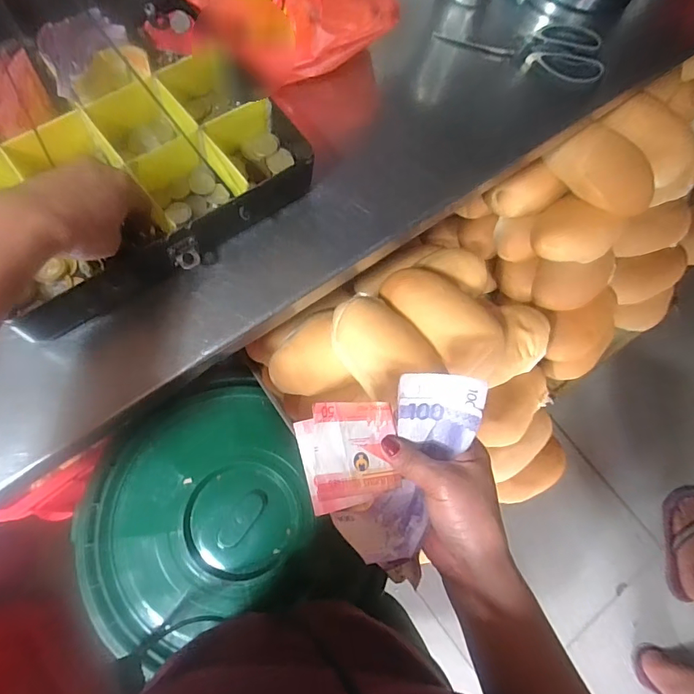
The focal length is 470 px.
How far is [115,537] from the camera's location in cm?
60.7

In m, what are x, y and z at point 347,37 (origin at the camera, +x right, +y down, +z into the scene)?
(-0.001, -0.299, 0.462)

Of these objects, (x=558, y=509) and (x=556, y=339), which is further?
(x=558, y=509)

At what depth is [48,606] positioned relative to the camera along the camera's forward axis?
0.851 metres

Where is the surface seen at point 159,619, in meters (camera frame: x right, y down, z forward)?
(-0.245, 0.357, 0.584)

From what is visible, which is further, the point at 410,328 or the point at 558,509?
the point at 558,509

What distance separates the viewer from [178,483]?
649 millimetres

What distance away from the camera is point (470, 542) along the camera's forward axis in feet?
1.005

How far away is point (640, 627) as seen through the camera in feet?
3.607

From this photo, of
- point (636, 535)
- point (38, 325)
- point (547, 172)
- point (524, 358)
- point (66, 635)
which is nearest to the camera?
point (38, 325)

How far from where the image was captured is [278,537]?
65.1 cm

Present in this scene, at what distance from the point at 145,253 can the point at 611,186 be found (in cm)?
55.0

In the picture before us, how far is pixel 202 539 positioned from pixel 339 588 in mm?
201

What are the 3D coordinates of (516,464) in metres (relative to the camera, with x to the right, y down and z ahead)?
(0.224, 0.158, 0.626)

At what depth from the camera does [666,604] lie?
3.663ft

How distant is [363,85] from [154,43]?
8.77 inches

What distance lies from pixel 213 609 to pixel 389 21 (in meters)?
0.719

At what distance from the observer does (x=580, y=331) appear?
685mm

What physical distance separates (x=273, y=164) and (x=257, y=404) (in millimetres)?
364

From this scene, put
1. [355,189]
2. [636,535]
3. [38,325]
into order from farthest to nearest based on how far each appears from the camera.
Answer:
[636,535]
[355,189]
[38,325]

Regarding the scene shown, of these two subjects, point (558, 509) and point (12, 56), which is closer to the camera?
point (12, 56)

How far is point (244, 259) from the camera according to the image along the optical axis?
0.440 m

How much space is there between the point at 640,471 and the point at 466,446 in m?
1.120
